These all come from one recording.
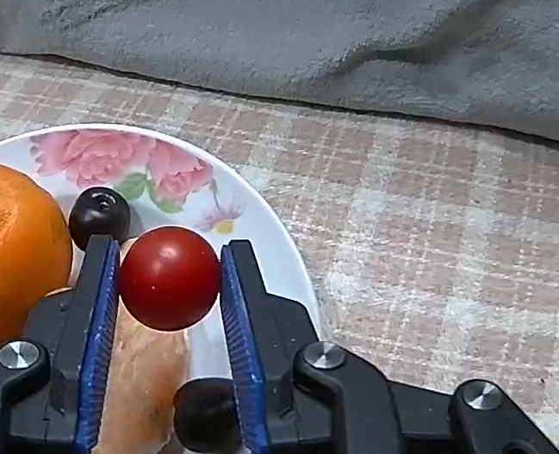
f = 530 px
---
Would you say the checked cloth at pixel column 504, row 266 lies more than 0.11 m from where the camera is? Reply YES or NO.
YES

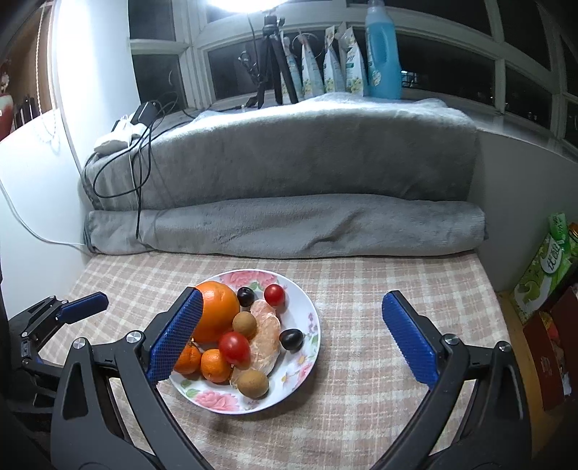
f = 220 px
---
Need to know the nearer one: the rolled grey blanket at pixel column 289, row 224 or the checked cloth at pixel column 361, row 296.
checked cloth

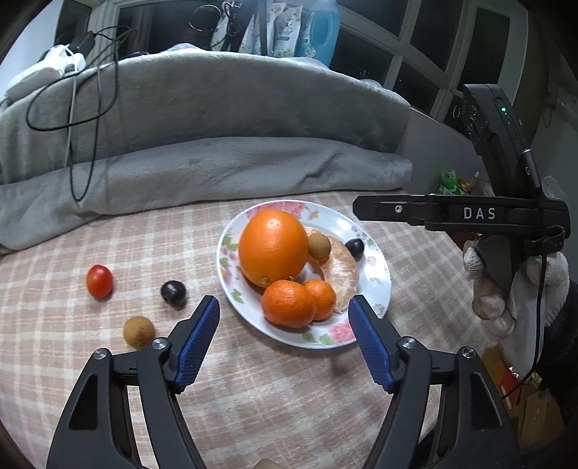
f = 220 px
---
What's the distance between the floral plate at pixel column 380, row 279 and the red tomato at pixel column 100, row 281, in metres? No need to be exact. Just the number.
0.28

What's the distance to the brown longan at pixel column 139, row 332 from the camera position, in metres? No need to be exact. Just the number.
0.13

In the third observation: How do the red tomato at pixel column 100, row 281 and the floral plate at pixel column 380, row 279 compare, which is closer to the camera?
red tomato

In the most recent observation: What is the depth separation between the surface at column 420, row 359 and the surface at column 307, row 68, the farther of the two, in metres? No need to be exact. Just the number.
0.20

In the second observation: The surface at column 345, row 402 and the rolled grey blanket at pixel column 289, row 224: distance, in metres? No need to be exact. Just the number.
0.24

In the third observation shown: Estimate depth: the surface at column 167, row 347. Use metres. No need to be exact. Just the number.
0.07

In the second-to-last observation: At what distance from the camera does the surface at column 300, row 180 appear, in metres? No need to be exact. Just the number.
0.32

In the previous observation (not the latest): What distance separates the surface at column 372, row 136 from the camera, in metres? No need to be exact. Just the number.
0.26

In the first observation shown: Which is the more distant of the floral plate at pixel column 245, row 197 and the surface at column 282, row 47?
surface at column 282, row 47

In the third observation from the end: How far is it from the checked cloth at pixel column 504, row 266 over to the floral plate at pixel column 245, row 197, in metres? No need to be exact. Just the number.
0.10

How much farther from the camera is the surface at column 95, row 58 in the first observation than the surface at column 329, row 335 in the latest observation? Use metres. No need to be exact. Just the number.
0.08

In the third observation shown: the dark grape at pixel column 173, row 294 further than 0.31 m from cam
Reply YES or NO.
NO

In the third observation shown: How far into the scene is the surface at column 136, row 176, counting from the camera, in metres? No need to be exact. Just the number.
0.22

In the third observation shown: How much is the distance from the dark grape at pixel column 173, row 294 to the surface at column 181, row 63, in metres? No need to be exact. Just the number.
0.26

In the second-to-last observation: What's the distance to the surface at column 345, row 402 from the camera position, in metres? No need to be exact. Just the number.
0.16

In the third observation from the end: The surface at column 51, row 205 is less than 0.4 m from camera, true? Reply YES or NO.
YES

